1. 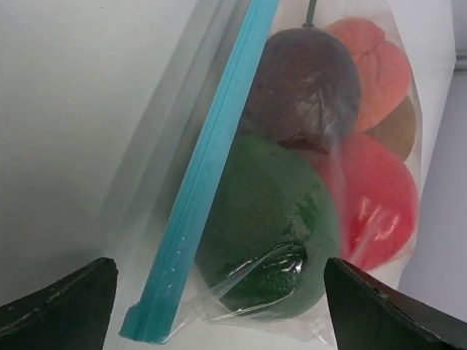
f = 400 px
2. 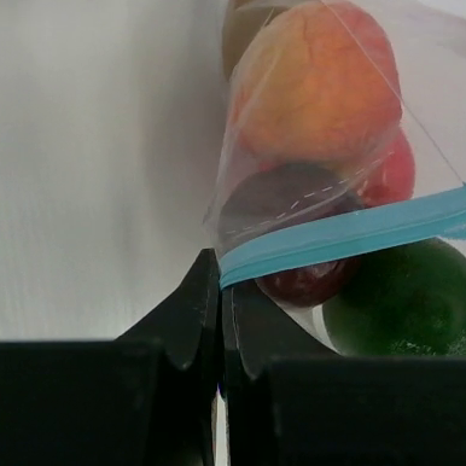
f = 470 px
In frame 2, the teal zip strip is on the right.
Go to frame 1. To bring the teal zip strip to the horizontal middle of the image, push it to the right.
